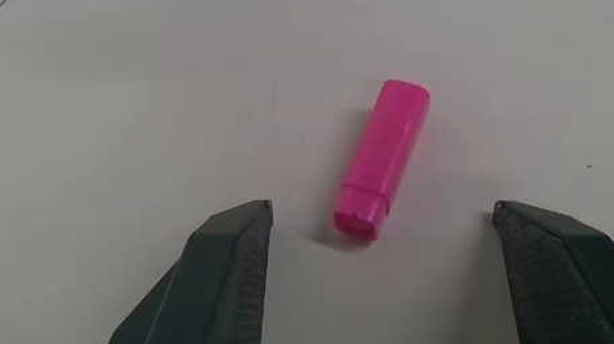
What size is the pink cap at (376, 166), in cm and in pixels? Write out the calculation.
Physical size ≈ 3.4 cm
Edge pixels: (348, 239), (409, 83)
Size in the image = √((409 - 348)² + (239 - 83)²) = 168 px
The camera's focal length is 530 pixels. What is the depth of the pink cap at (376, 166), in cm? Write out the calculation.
Depth = focal length · physical size / size in the image = 530 · 3.4 / 168 = 10.7 cm
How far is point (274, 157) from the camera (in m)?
0.111
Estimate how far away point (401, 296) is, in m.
0.095
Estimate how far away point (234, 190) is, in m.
0.107
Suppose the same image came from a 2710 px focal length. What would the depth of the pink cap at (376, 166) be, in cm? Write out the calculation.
Depth = focal length · physical size / size in the image = 2710 · 3.4 / 168 = 54.8 cm
